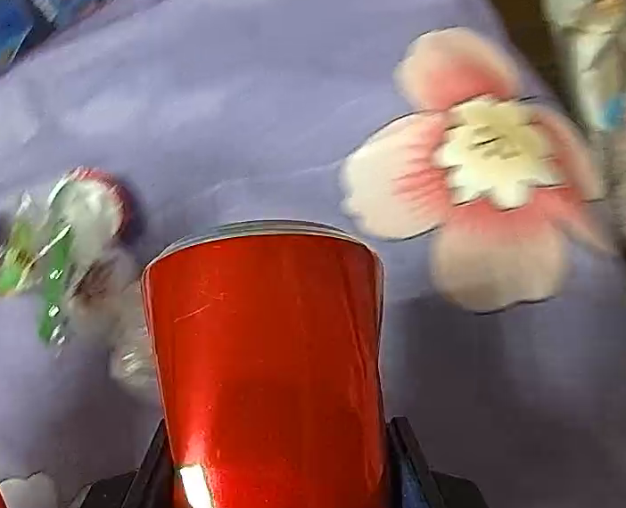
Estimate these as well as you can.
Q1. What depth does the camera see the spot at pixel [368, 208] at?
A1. Its depth is about 26.9 cm.

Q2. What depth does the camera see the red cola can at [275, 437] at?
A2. Its depth is about 8.9 cm.

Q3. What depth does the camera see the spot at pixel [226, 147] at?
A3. Its depth is about 33.1 cm.

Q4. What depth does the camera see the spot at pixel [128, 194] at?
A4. Its depth is about 34.4 cm.

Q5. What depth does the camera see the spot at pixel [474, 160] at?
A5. Its depth is about 24.7 cm.

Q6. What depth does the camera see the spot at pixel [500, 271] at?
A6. Its depth is about 22.1 cm.

